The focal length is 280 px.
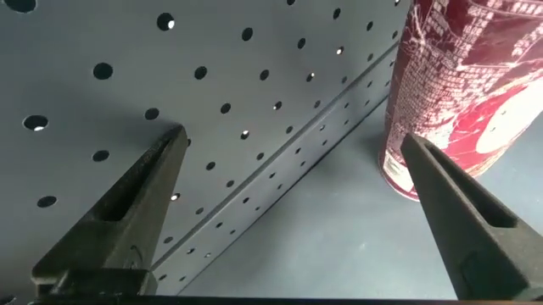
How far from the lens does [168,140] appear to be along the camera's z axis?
118mm

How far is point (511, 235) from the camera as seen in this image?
0.243 feet

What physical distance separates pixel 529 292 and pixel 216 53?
0.416 ft

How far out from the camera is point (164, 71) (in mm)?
110

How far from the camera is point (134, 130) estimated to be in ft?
0.39

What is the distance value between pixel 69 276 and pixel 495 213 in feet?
0.38

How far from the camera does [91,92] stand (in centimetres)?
9.8

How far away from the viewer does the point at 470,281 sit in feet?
0.27

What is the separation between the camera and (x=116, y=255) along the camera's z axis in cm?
7.0

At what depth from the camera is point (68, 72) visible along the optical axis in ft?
0.29

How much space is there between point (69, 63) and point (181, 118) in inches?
1.97

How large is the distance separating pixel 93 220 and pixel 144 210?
0.047 ft

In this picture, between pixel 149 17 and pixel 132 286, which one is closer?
pixel 132 286

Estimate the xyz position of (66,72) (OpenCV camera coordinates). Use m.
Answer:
(-0.066, -0.027, 0.089)

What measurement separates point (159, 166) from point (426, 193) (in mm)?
101

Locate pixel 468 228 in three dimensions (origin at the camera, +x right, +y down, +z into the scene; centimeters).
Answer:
(5.9, 2.2, 8.2)

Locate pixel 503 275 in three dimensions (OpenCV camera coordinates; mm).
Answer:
(59, 30, 70)

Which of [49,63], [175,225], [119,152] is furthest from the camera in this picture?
[175,225]

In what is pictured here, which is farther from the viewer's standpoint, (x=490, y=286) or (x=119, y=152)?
(x=119, y=152)

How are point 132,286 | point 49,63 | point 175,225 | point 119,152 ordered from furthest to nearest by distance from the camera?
point 175,225 → point 119,152 → point 49,63 → point 132,286

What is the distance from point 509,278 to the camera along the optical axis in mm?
68
